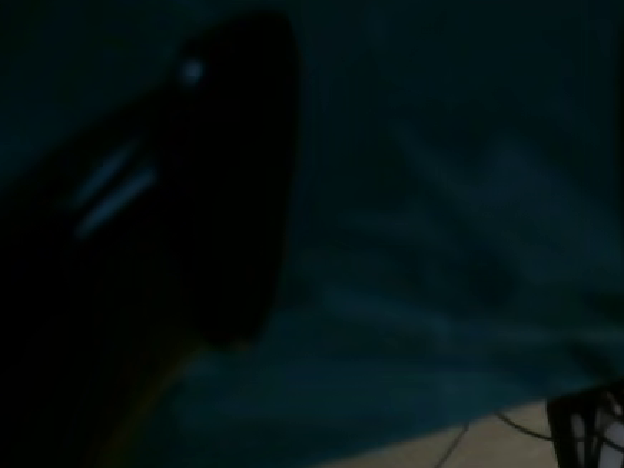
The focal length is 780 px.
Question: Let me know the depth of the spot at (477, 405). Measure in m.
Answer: 0.209m

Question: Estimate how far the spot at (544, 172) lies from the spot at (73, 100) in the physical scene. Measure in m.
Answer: 0.132m

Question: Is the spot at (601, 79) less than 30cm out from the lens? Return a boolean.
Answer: true

